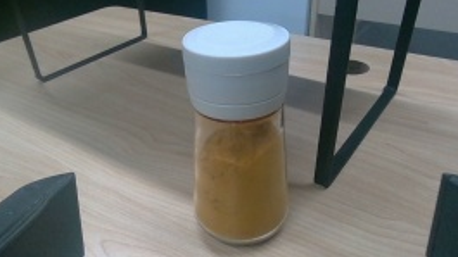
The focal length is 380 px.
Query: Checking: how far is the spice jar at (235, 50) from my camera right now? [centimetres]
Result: 20.2 centimetres
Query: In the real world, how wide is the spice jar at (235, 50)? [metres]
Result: 0.056 metres
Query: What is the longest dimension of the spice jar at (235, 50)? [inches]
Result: 6.0 inches
